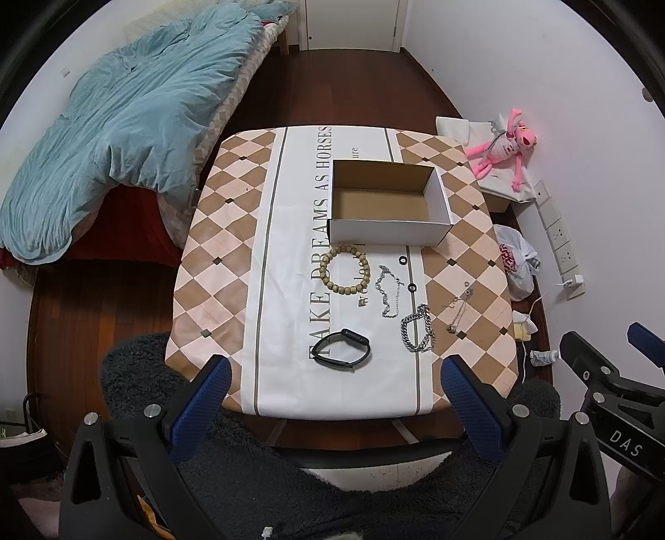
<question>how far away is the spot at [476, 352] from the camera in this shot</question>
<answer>33.7 cm.</answer>
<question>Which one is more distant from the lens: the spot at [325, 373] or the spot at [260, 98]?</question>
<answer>The spot at [260, 98].</answer>
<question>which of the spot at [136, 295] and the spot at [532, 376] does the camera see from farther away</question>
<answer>The spot at [136, 295].</answer>
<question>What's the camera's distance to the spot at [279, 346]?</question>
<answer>34.0 cm.</answer>
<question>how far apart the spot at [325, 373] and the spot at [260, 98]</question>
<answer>165.6 cm.</answer>
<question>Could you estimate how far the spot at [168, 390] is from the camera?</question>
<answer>26.1 cm.</answer>
